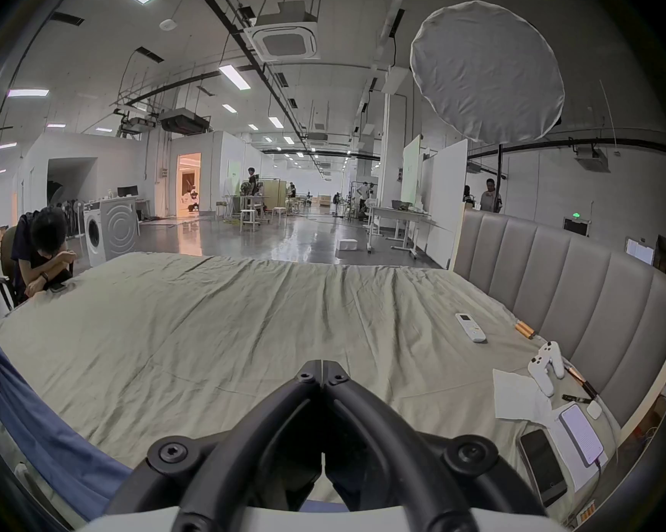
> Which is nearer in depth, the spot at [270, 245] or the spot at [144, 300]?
Between the spot at [270, 245] and the spot at [144, 300], the one closer to the camera is the spot at [144, 300].
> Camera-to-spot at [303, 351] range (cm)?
From the lens, the spot at [303, 351] is about 43.5 centimetres away.
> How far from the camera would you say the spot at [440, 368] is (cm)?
The spot at [440, 368] lies at roughly 39.9 centimetres from the camera.
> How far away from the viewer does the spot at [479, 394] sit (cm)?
The z-distance from the camera to the spot at [479, 394] is 31.7 centimetres.
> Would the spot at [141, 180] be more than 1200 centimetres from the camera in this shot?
nope
